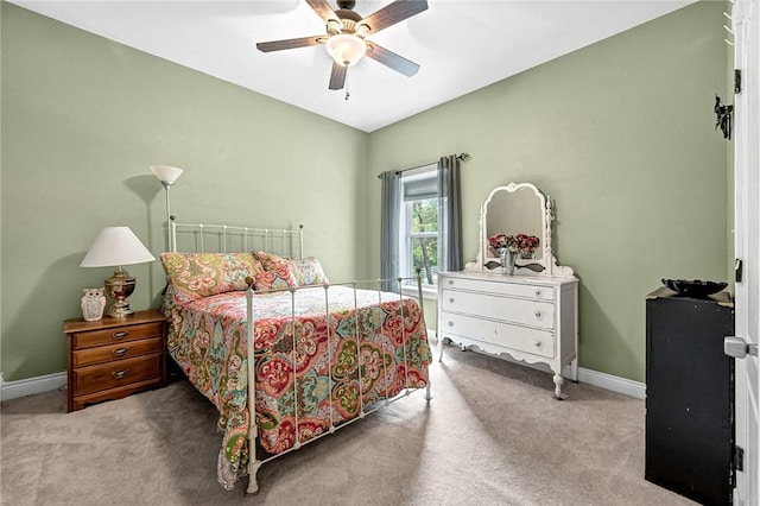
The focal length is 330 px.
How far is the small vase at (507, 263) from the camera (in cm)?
298.2
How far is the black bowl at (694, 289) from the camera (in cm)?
152.8
